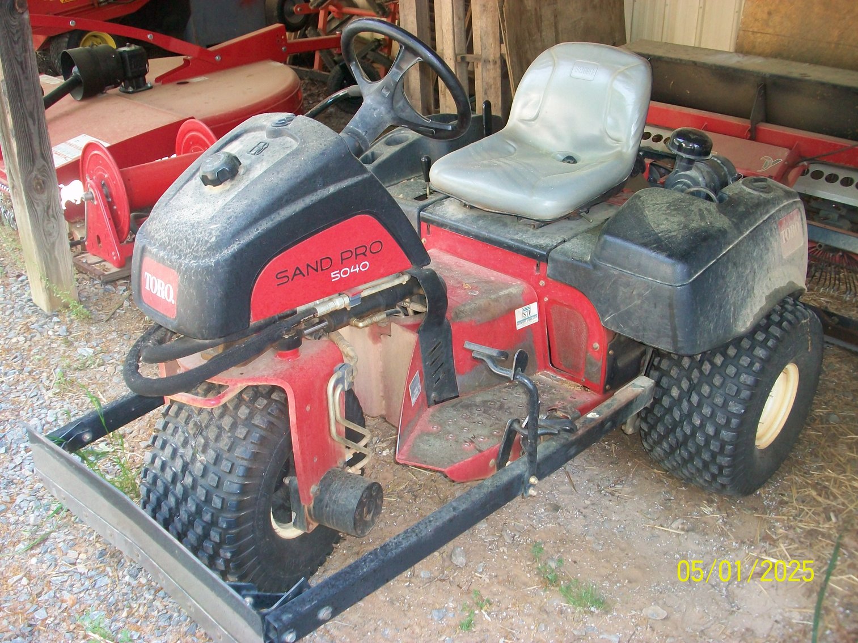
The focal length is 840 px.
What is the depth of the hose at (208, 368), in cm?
165.6
